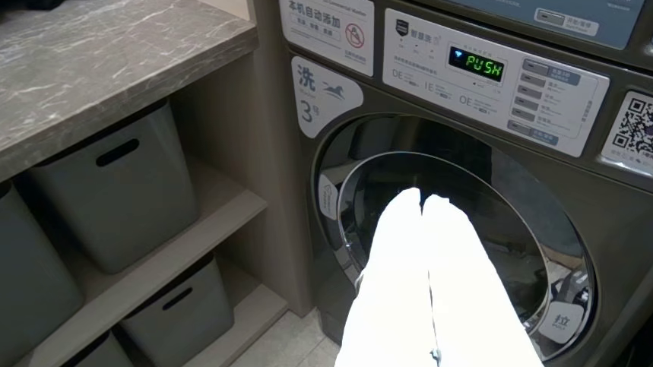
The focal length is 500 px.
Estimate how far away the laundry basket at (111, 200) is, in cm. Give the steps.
True span ≈ 23.0 cm
Edge pixels: (67, 223), (185, 162)
Span in pixels = √((185 - 67)² + (223 - 162)²) = 133 px
Distance from the camera = focal length × true span / span in pixels = 500 × 23.0 / 133 = 86.5 cm
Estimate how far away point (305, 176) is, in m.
0.972
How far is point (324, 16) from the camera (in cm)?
67.4
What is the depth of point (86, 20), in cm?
80.0
